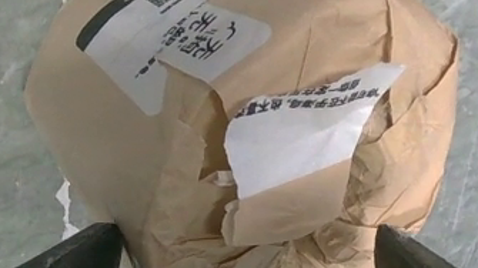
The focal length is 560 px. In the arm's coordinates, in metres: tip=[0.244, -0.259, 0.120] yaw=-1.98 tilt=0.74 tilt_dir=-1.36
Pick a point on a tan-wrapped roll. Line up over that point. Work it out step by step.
Tan-wrapped roll: pixel (241, 151)
Spot straight below the gripper: (271, 239)
Offset right in the picture ≈ -0.016 m
Offset up in the picture ≈ 0.034 m
Picture right, in the arm's axes = (cos(yaw), sin(yaw)) = (cos(-1.98), sin(-1.98)) = (-0.398, -0.917)
Picture up, in the arm's axes = (-sin(yaw), cos(yaw)) = (0.917, -0.398)
Move = offset right × picture right + offset up × picture up = -0.016 × (-0.398, -0.917) + 0.034 × (0.917, -0.398) = (0.038, 0.001) m
Goal = tip + move = (0.244, -0.259) + (0.038, 0.001) = (0.282, -0.258) m
Distance to move = √(0.038² + 0.001²) = 0.038 m
Lined up already (within 0.02 m)? 0.038 ≥ 0.02, so no
